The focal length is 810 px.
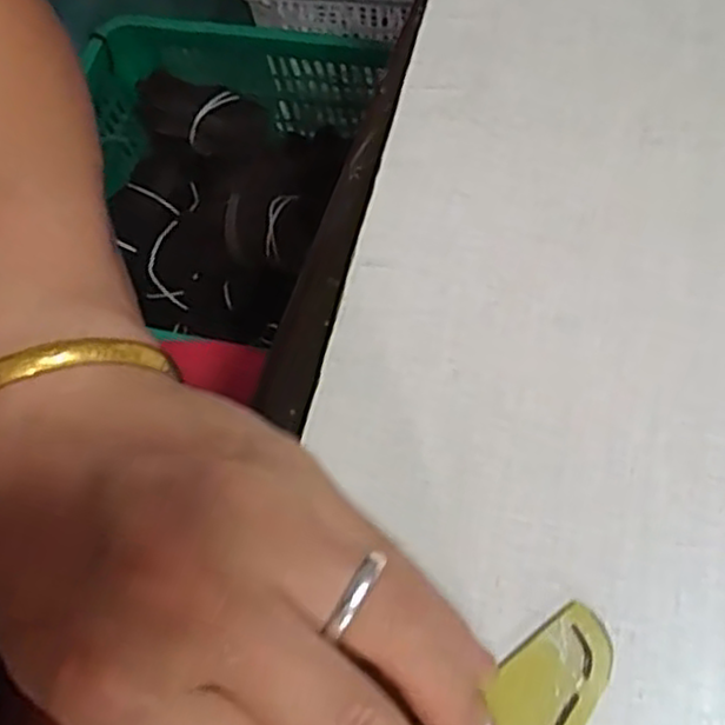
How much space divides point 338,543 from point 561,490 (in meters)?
0.077

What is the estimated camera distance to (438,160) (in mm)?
286

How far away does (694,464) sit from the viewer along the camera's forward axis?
23.5 cm

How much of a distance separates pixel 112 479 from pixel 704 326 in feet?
0.588

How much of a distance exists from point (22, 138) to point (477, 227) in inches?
5.99

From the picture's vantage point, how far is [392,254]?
271mm

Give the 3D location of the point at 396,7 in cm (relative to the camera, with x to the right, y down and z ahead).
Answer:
(4.2, -44.6, 96.3)

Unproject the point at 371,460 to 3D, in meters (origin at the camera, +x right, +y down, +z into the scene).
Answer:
(0.003, 0.028, 0.246)

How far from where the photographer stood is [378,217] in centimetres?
27.9

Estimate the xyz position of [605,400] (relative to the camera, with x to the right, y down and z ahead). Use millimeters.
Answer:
(75, 11, 247)

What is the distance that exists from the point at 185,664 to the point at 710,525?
144 millimetres

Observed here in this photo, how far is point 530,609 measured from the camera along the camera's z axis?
226 millimetres

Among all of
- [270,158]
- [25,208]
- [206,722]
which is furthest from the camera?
[270,158]

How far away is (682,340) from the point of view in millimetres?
251

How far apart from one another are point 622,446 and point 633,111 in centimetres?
13.0

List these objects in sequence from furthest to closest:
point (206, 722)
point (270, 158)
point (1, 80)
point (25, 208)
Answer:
point (270, 158)
point (1, 80)
point (25, 208)
point (206, 722)

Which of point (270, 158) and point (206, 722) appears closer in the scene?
point (206, 722)

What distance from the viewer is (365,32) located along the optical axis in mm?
986

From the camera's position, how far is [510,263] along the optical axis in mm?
267

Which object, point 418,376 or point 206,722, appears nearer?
point 206,722

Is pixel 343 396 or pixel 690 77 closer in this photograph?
pixel 343 396

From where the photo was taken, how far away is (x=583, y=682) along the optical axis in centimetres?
21.4

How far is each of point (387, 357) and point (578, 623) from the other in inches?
3.68
